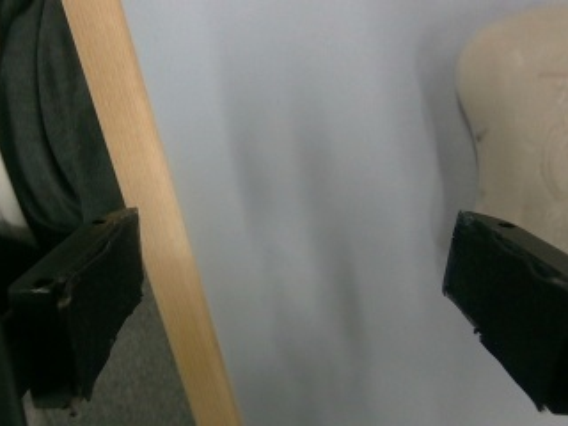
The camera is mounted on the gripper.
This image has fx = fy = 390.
Input: Is the soap at [561, 134] at less than 17 centimetres from the camera?
Output: yes
Input: Say the depth of the spot at [320, 350]. Give it in centimeters. Digits only.
Output: 17.8
Input: Work out how far the spot at [151, 146] is from the camera's viewpoint. Give it in centimeters. Digits only.
Output: 17.3
Input: how far away is the spot at [219, 132] from the camera in this shot
Give it in centimeters. Digits only.
Output: 15.7
Input: which of the spot at [476, 304] and the spot at [325, 187] does the camera see from farther away
Output: spot at [325, 187]
Input: What's the depth to the spot at [48, 89]? Give it in centimeters. Digits only.
Output: 20.3
Input: Say the depth of the spot at [394, 148]. Give it in centimeters. Digits only.
Output: 15.6
